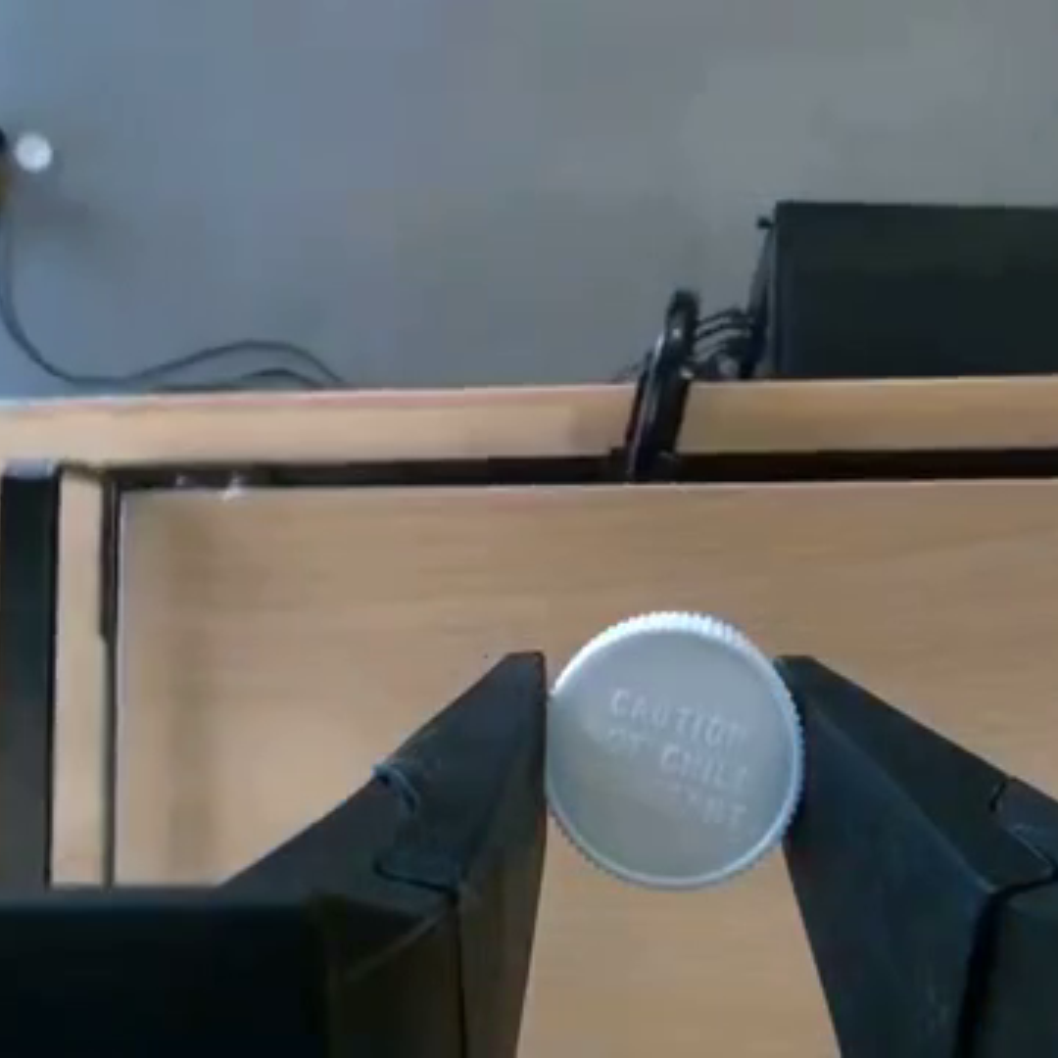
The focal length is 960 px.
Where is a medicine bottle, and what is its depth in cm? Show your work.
Location: (668, 750)
Opposite edges: (675, 612), (675, 886)
Span in the image = 886 − 612 = 274 px
Physical span ≈ 2.7 cm
Depth = focal length × physical span / span in the image = 960 × 2.7 / 274 = 9.5 cm
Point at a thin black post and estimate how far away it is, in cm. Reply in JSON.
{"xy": [24, 671], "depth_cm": 16.6}
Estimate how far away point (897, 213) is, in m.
0.676
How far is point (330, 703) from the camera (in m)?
0.191
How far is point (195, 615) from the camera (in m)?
0.193
